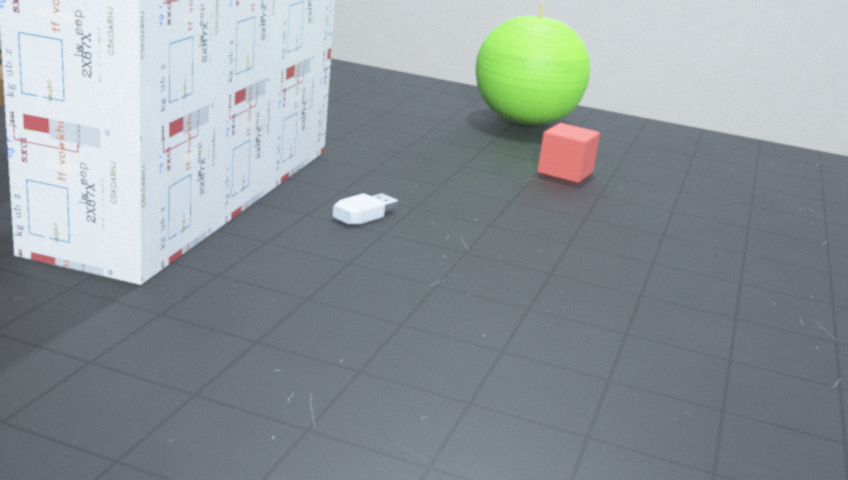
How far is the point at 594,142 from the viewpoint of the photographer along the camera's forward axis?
0.582 m

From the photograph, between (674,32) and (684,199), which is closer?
(684,199)

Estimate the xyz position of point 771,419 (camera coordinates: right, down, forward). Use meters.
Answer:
(0.126, 0.065, 0.348)

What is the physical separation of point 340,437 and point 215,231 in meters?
0.173

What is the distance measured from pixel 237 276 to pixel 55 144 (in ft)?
0.296

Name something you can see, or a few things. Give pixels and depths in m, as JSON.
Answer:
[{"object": "cube", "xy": [568, 152], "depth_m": 0.572}]

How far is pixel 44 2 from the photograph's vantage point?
358mm

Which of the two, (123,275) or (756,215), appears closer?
(123,275)

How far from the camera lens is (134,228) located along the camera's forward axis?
38.2 centimetres

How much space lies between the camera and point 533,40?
0.643 meters

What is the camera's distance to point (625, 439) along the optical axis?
0.325m

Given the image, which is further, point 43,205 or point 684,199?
point 684,199

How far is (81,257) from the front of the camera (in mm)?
394

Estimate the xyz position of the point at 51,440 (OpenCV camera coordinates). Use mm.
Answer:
(-113, 61, 291)

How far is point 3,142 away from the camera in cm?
53.4

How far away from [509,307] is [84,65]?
0.643ft

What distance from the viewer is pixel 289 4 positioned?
482 millimetres

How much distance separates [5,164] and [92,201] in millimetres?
149
